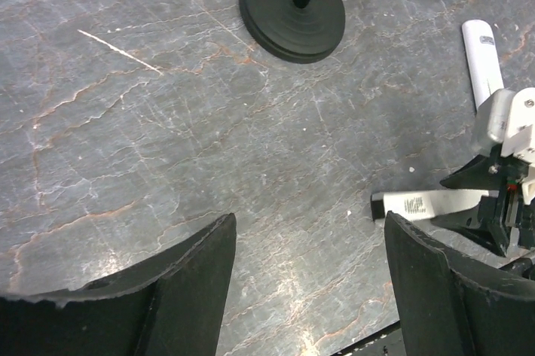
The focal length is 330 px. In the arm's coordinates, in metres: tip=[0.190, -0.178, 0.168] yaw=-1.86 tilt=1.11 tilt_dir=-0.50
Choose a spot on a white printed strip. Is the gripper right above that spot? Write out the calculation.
White printed strip: pixel (424, 205)
Spot straight below the gripper: (245, 234)
Error right in the picture ≈ 0.183 m
Error up in the picture ≈ 0.031 m
Picture right, in the arm's axes = (cos(yaw), sin(yaw)) = (cos(-1.86), sin(-1.86)) = (-0.285, -0.958)
Picture up, in the arm's axes = (-sin(yaw), cos(yaw)) = (0.958, -0.285)
Move = error right * picture right + error up * picture up = 0.183 * (-0.285, -0.958) + 0.031 * (0.958, -0.285) = (-0.022, -0.184) m
Target = tip + move = (0.190, -0.178) + (-0.022, -0.184) = (0.168, -0.362) m
Distance to move = sqrt((-0.022)^2 + (-0.184)^2) = 0.185 m
Lined up (within 0.02 m)? 0.185 >= 0.02, so no
